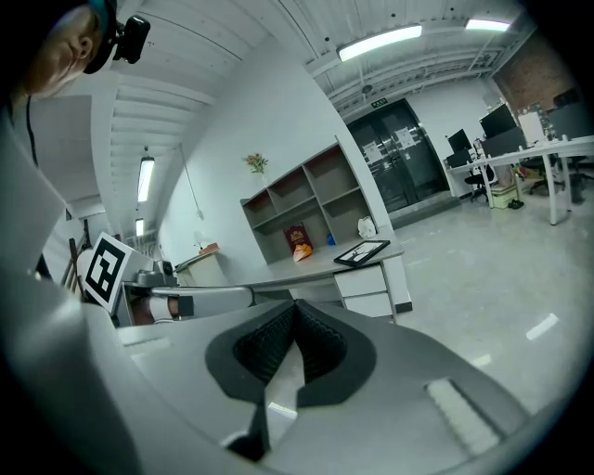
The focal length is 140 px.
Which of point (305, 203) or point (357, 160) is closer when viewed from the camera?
point (357, 160)

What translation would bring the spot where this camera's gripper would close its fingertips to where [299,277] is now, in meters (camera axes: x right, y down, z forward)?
(0.014, 0.158, 0.528)

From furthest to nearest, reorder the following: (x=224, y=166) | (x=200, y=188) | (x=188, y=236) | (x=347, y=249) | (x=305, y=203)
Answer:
(x=188, y=236)
(x=200, y=188)
(x=224, y=166)
(x=305, y=203)
(x=347, y=249)

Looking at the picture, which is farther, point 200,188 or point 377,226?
point 200,188

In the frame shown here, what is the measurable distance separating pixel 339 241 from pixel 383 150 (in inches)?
132.76

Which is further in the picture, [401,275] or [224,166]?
[224,166]

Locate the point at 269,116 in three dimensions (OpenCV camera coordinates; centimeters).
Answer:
(-23.1, -95.6, 94.5)

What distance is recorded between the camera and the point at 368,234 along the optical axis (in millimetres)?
712

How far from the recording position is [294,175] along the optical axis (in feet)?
3.096

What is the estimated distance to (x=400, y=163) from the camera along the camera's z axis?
272.7 centimetres

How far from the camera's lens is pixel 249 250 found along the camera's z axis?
138.3 centimetres

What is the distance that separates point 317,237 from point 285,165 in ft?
1.963

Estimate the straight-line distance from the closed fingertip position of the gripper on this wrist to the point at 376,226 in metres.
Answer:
0.756

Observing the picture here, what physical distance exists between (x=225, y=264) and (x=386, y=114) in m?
4.617

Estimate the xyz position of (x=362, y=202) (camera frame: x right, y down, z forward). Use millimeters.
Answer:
(413, -192, 840)

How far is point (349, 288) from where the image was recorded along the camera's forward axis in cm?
57.3

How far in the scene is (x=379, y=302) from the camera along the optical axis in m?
0.531

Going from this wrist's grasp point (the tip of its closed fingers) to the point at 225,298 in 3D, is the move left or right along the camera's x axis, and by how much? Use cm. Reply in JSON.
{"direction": "left", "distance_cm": 6.2}

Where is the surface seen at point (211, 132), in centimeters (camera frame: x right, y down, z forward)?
(-101.5, -118.0, 127.8)

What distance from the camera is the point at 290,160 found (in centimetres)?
96.6

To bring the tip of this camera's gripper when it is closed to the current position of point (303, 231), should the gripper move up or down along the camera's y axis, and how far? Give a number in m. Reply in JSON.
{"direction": "up", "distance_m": 0.063}

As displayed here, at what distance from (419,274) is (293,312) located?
5.536ft

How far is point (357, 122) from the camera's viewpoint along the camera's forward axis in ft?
9.394

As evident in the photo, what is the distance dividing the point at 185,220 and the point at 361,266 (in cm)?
260.1

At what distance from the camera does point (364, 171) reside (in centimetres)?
78.0

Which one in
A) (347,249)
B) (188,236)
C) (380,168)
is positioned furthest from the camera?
(380,168)

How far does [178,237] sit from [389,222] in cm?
326.3
